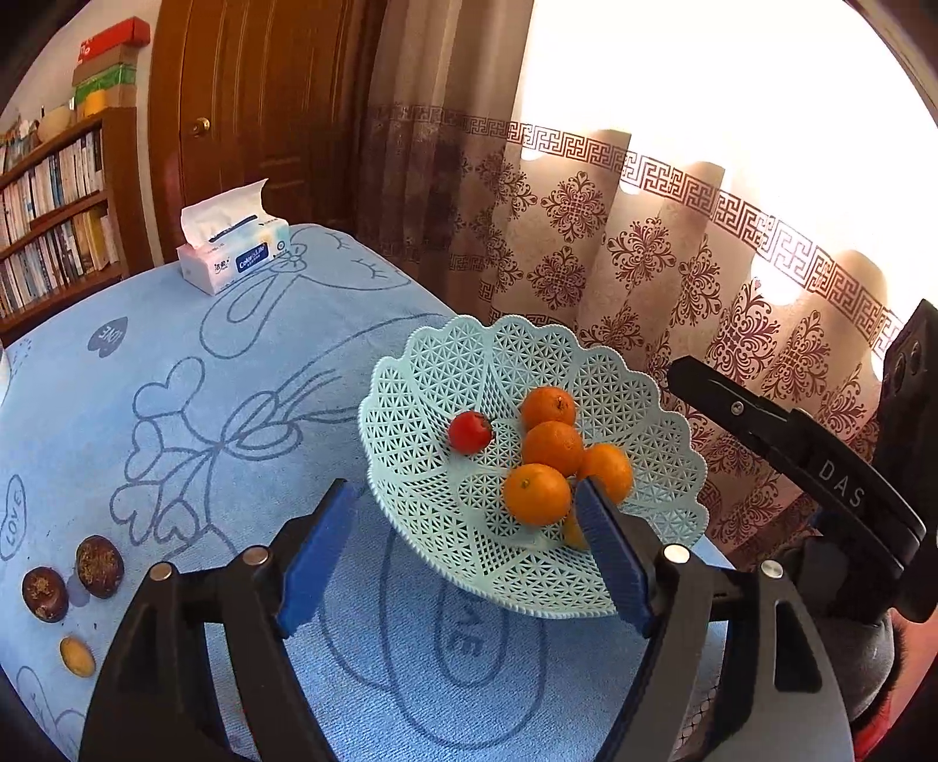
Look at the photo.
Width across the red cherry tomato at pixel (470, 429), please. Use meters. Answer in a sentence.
The red cherry tomato at pixel (470, 429) is approximately 0.028 m in width.
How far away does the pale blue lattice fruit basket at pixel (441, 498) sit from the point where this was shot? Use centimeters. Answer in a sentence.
Measured from the camera, the pale blue lattice fruit basket at pixel (441, 498) is 20.3 cm away.
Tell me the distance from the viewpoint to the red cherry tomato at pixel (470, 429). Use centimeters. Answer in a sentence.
Looking through the camera, the red cherry tomato at pixel (470, 429) is about 22.6 cm away.
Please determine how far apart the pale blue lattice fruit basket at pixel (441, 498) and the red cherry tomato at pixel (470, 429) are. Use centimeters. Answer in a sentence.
Measured point to point, the pale blue lattice fruit basket at pixel (441, 498) and the red cherry tomato at pixel (470, 429) are 4.8 cm apart.
